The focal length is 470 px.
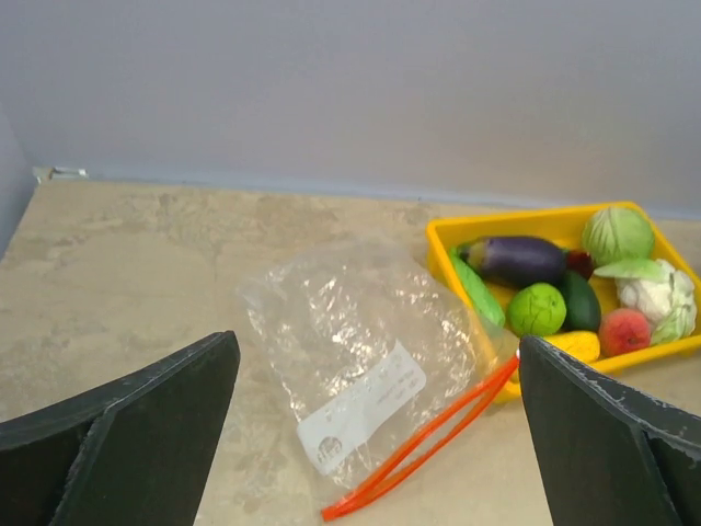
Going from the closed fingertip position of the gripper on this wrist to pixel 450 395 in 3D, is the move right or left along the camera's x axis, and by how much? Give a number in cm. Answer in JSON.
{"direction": "right", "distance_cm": 9.7}

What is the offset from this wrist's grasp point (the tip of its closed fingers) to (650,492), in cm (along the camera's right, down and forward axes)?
(3.7, 1.0, -8.1)

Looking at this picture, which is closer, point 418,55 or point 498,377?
point 498,377

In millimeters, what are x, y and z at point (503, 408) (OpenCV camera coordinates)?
(174, 165, 521)

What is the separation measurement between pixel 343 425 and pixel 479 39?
468 millimetres

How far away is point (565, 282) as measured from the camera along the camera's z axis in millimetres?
592

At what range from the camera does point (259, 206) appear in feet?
2.192

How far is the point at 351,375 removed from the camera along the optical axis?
51.8 centimetres

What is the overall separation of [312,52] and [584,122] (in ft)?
1.295

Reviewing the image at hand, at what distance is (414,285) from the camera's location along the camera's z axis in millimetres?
589

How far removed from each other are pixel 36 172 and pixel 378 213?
456 mm

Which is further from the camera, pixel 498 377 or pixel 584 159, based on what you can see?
pixel 584 159

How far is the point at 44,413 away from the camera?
9.1 cm

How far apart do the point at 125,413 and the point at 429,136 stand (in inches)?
24.58

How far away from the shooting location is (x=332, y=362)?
53.0cm

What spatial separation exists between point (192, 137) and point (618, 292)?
23.82 inches

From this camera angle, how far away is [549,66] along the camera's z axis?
0.585m

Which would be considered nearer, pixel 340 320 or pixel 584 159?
pixel 340 320

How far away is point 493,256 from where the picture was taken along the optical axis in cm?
57.8

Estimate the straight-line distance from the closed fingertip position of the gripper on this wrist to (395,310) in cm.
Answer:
43.0

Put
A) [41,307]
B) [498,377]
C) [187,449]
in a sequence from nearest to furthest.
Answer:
[187,449] < [498,377] < [41,307]

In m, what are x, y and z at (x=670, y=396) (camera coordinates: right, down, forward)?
(0.413, 0.172, 0.564)

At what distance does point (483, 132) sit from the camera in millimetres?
657

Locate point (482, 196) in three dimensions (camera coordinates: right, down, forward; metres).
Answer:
(0.215, -0.107, 0.750)

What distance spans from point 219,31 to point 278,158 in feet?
0.592

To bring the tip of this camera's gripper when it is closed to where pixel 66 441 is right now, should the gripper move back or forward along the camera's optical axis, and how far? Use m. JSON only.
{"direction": "back", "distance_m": 0.072}

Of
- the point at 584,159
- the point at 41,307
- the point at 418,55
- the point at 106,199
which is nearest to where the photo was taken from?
the point at 41,307
